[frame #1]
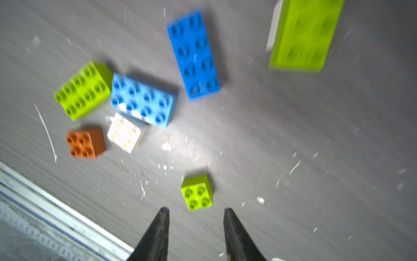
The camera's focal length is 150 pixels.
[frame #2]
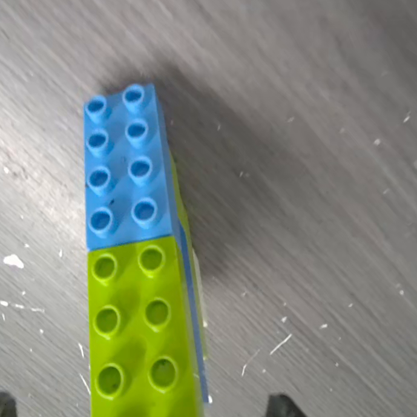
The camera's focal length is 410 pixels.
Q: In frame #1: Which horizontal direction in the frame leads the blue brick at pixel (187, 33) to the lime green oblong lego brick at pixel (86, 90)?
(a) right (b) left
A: b
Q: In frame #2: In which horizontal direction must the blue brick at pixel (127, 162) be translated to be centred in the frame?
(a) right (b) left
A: a
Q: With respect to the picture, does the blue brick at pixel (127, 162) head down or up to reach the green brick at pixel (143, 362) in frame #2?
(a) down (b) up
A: a
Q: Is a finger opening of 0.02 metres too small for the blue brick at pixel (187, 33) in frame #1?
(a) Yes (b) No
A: a
